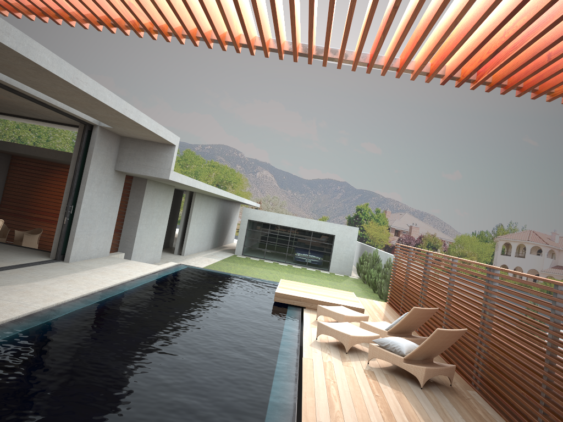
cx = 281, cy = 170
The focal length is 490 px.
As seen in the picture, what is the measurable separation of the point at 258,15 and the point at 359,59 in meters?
0.83

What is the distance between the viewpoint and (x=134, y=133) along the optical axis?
1189 cm

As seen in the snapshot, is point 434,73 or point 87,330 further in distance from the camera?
point 87,330

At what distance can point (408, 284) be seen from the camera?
12.2 metres

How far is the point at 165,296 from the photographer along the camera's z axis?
944 cm

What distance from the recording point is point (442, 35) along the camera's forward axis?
110 inches

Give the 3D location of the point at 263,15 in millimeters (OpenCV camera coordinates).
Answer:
(-115, -997, 3130)

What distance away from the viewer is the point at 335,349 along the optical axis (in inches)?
301

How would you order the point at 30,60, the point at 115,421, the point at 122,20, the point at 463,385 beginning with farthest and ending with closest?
the point at 463,385 > the point at 30,60 > the point at 115,421 > the point at 122,20

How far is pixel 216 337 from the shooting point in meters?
7.17

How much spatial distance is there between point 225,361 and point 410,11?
4941mm

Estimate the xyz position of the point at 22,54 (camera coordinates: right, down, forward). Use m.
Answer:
(-3.13, -1.40, 5.89)

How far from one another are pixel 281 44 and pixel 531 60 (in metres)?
1.61

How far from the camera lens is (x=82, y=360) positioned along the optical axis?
5259 mm

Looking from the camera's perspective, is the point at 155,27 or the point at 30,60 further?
the point at 30,60

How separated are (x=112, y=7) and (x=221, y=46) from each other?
0.81 meters

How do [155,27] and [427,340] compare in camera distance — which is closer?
[155,27]

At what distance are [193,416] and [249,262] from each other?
2066 centimetres

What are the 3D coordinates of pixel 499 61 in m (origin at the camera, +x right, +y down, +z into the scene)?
(1.39, -0.69, 3.09)

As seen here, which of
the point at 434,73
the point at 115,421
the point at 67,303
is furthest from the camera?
the point at 67,303

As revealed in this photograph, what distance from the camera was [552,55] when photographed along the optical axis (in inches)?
112

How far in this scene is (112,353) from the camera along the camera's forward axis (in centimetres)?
565

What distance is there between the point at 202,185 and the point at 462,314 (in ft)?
35.2
